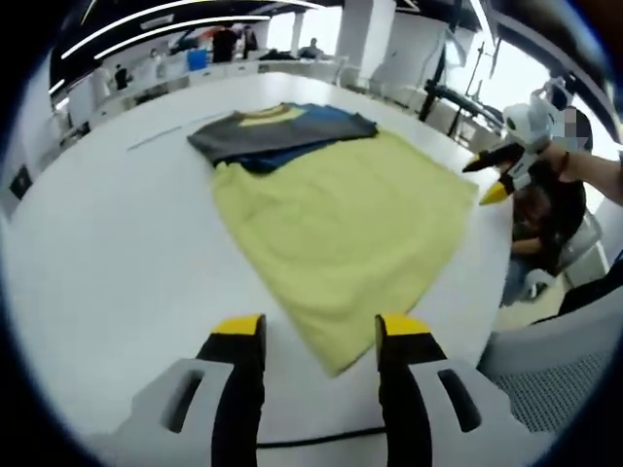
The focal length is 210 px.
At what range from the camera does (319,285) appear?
5.57 inches

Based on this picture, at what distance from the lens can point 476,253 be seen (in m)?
0.19

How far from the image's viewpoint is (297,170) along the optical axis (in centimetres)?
22.8

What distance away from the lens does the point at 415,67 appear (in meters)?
3.07

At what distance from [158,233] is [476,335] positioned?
0.984 feet

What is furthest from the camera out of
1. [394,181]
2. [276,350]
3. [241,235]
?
[394,181]

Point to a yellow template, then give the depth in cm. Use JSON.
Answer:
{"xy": [342, 229], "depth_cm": 17.8}

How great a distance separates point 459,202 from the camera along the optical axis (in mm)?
244

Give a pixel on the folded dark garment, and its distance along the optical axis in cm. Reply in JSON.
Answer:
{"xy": [281, 131], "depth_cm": 29.6}

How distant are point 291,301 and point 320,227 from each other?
0.230 ft

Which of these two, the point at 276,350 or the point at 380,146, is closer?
the point at 276,350

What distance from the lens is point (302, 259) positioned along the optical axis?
0.15 m

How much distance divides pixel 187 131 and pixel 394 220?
371 millimetres

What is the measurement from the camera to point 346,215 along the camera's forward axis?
0.625 feet

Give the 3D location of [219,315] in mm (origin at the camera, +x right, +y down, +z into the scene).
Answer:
(-66, 57, 118)

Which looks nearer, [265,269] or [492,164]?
[265,269]

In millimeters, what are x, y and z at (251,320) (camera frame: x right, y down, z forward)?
(-35, 46, 95)

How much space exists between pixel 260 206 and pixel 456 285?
7.68 inches

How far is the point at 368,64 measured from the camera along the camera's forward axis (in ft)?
10.05

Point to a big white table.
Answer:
(107, 253)
